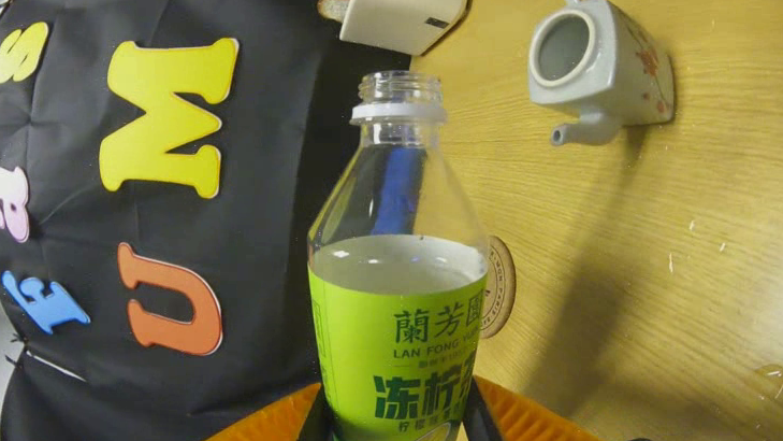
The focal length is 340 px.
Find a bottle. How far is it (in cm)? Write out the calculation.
Pixel: (394, 241)
Opposite edges: (309, 284), (483, 284)
Size in the image = 483 - 309 = 174 px
Real size ~ 5.3 cm
Depth = focal length * real size / size in the image = 340 * 5.3 / 174 = 10.4 cm
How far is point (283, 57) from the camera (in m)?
0.49
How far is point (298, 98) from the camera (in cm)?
52.5
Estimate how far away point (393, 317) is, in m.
0.09
